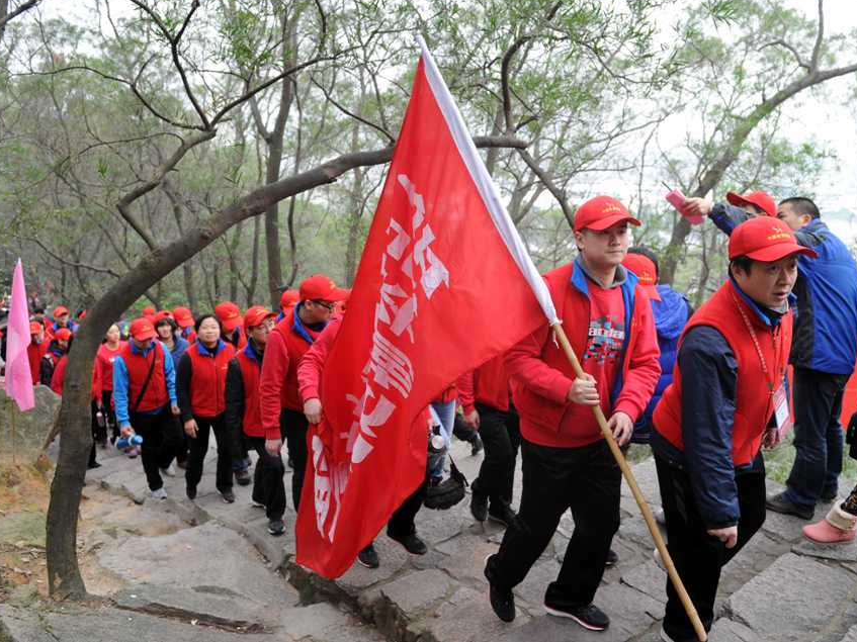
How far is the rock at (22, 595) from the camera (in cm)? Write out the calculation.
Opposite edges: (7, 600), (38, 594)
True span ≈ 19.7 cm
Span in the image = sqrt((38 - 7)^2 + (600 - 594)^2) = 32 px
Focal length ≈ 660 px
Depth = focal length * true span / span in the image = 660 * 19.7 / 32 = 406.3 cm
